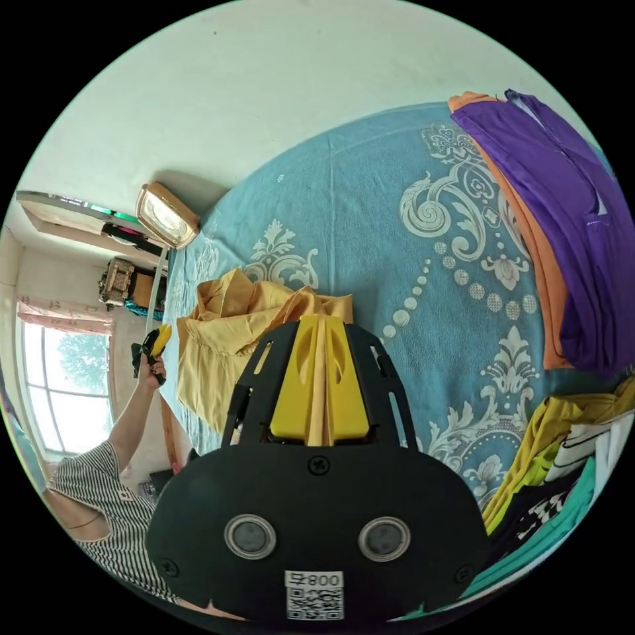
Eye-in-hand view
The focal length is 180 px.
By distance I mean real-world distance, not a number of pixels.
distance from point (x=421, y=438) to point (x=231, y=209) - 66.9 cm.
point (x=421, y=438) compared to point (x=256, y=411), nearer - Point (x=256, y=411).
point (x=427, y=305) depth value - 17.1 cm.
point (x=290, y=283) camera distance - 28.6 cm.
farther object (point (x=231, y=209) | point (x=280, y=280)) - Point (x=231, y=209).
point (x=216, y=234) depth value - 49.3 cm.
